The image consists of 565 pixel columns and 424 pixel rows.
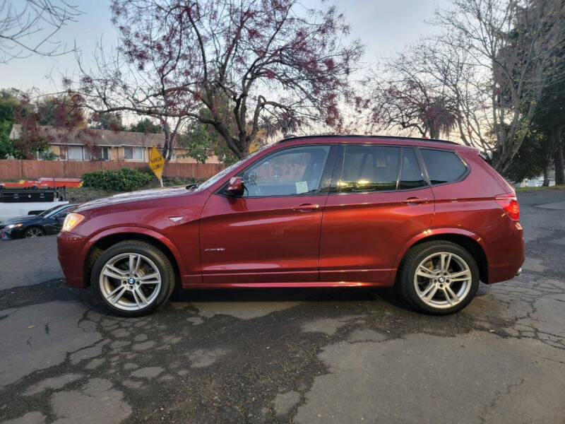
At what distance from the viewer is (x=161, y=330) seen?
3639 millimetres

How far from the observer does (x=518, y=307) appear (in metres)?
4.27

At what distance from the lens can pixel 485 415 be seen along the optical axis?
238cm

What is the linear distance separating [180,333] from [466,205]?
3.03 metres

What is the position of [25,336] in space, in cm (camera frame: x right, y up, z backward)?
(-236, -114, -360)

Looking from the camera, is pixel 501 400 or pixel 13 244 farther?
pixel 13 244

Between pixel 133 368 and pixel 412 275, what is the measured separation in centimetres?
264

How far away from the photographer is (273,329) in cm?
362

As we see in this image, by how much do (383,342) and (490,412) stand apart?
1051mm

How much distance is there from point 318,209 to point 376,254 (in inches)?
28.7

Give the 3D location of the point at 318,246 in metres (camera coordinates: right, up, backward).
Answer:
(0.35, -0.34, -3.86)

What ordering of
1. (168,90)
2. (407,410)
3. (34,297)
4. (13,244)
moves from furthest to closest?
(168,90), (13,244), (34,297), (407,410)

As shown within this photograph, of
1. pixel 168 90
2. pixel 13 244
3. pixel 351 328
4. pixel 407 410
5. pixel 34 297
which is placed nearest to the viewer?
pixel 407 410

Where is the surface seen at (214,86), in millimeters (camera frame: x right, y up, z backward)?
(-2240, 4121, -12883)

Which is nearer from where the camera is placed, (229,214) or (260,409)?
(260,409)

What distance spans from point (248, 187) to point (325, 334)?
5.24 feet

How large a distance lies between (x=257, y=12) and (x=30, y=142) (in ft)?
26.1

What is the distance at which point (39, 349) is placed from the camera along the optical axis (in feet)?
10.8

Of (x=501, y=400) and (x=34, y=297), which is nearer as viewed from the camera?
(x=501, y=400)

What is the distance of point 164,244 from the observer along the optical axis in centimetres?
388

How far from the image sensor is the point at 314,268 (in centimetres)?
389

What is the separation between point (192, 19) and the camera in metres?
11.4

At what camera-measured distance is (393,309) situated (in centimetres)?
415
